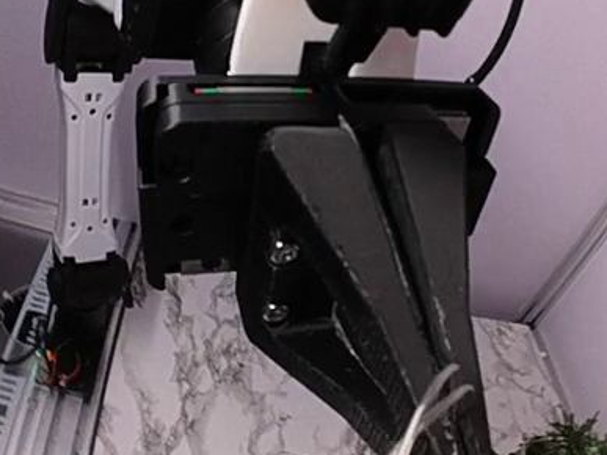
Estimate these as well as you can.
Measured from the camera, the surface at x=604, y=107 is 72.1 cm away.
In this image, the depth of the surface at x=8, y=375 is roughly 55.0 cm.
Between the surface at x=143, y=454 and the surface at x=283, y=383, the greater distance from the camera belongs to the surface at x=283, y=383.
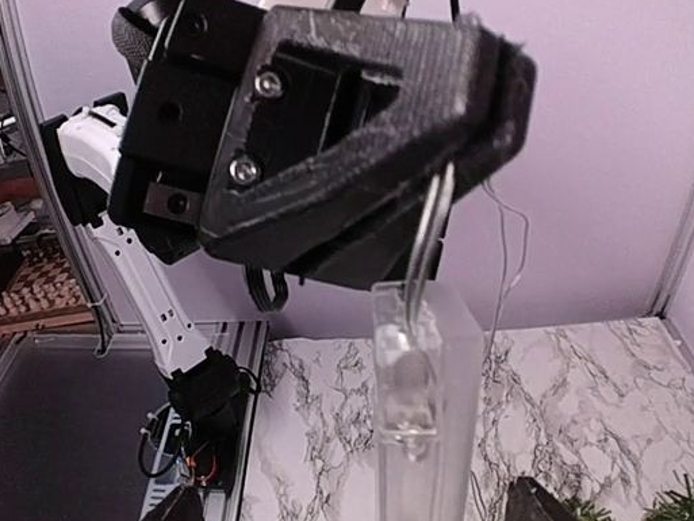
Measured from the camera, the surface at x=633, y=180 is 62.6 cm away.
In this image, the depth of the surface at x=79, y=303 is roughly 80.0 cm.
